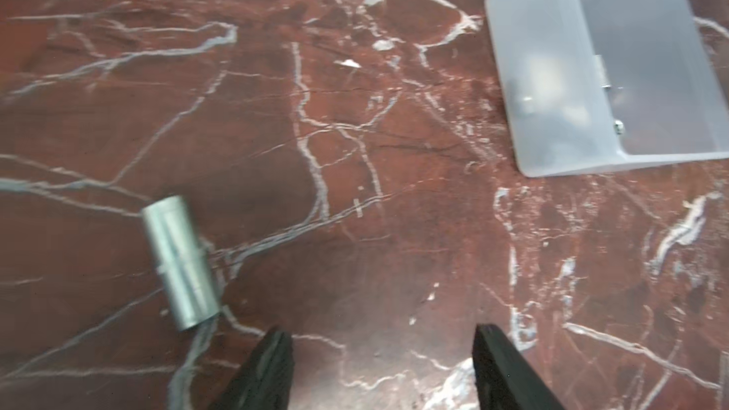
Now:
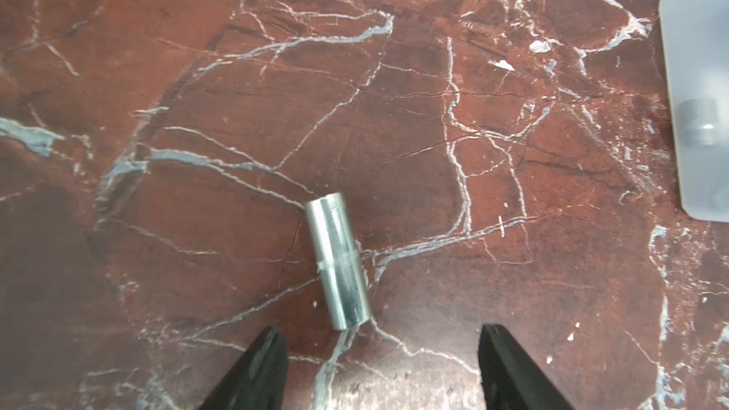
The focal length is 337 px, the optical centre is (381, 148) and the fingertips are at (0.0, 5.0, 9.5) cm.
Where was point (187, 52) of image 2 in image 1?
out of view
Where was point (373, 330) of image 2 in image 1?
[230, 326]
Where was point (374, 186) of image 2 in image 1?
[224, 188]
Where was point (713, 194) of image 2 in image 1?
[542, 154]
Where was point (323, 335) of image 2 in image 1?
[176, 341]
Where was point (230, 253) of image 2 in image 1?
[60, 276]
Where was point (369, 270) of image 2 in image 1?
[223, 269]
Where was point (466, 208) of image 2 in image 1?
[322, 196]
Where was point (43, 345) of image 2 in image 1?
out of view
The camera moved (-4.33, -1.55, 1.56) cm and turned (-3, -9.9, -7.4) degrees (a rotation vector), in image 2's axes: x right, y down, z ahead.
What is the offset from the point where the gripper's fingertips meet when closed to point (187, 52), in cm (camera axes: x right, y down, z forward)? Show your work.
Match in image 1: out of view, so can't triangulate
Depth by eye ~ 14.5 cm
Right of the camera ~ -8.4 cm
Down from the camera ~ -3.9 cm
Offset = (right, down, depth) - fingertips = (-8.4, -3.9, 14.5) - (0.0, 5.0, 9.5) = (-8.4, -8.9, 5.0) cm
Between the fingers? no
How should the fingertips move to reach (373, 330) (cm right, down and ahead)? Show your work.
Match in image 1: (230, 326)
Lens distortion: small
Corrected for the turn = (230, 326) rotated by (3, 9.9, 7.4) degrees = (280, 278)
Parallax in x = 280 - 373 = -93 px
Pixels from centre = 280 - 381 = -101 px
Depth = (focal length * move right - pixels from centre * move ahead) / parallax = (337 * (-4.33) - (-101) * 1.56) / (-93) = (-1459.21 - (-157.56)) / (-93) = -1301.65 / (-93) = 14.0 cm
Right of the camera ~ -0.4 cm
Down from the camera ~ 7.1 cm
Offset = (right, down, depth) - fingertips = (-0.4, 7.1, 14.0) - (0.0, 5.0, 9.5) = (-0.4, 2.1, 4.5) cm
Between the fingers? no
